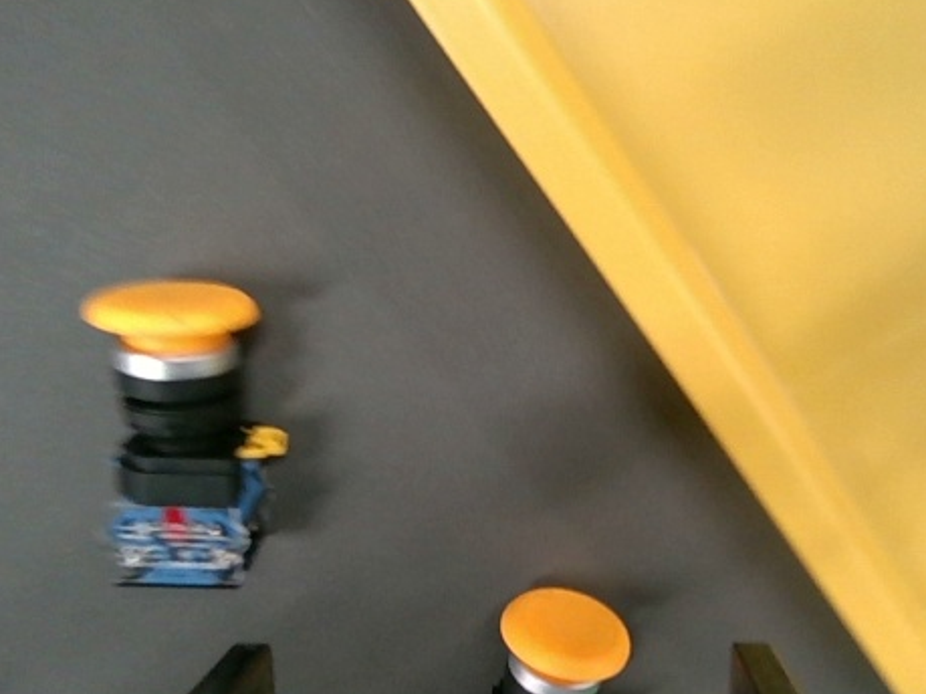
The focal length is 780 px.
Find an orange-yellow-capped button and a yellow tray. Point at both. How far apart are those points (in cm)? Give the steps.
Orange-yellow-capped button: at (557, 630), depth ≈ 22.8 cm
Yellow tray: at (858, 152), depth ≈ 21.3 cm
Gap across the image ≈ 15.8 cm
Depth gap = 22.8 − 21.3 = 1.5 cm
Distance = √(gap across the image² + depth gap²) = √(15.8² + 1.5²) = 15.9 cm
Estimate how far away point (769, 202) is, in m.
0.215
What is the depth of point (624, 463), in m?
0.238
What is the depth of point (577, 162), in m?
0.179
